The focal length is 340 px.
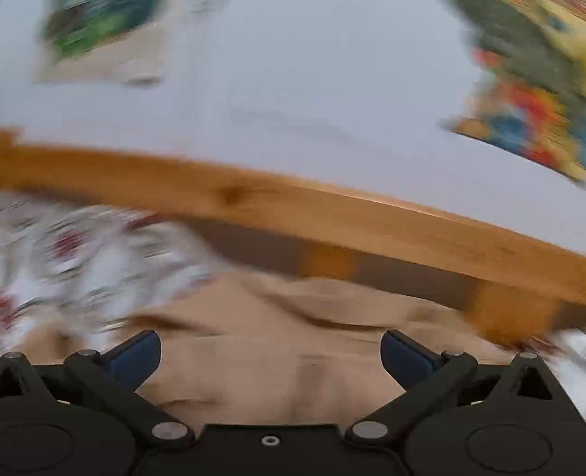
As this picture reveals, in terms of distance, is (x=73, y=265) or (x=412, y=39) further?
(x=412, y=39)

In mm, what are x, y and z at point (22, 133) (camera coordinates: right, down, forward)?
(-427, -174, 400)

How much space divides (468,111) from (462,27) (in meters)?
0.104

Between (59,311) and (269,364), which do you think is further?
(59,311)

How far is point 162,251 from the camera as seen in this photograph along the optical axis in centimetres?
32.7

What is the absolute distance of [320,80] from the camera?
346 millimetres

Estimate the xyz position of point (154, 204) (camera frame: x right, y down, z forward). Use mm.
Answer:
(-143, -36, 333)

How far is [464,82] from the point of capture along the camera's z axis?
0.321 meters

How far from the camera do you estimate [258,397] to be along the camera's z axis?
18.6cm

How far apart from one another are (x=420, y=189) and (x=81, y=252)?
0.355 meters

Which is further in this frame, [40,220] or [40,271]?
[40,220]

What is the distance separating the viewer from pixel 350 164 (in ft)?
1.186

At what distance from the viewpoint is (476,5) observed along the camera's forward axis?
0.946ft

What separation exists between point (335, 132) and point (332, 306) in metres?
0.184

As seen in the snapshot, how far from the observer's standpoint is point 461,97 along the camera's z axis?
1.069 ft

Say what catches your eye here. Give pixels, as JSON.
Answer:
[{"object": "tan garment", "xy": [276, 346]}]

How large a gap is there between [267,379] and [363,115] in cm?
28.3

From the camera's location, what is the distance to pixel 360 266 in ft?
1.074
